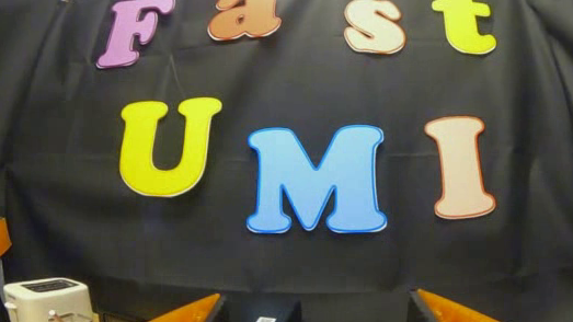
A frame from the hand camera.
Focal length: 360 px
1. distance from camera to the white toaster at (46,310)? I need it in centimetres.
55
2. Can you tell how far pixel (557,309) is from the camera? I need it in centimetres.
62
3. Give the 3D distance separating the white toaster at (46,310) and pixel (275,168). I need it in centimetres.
67
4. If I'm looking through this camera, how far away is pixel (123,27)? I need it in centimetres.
105
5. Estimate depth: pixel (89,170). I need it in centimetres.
94
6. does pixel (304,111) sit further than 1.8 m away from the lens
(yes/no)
no
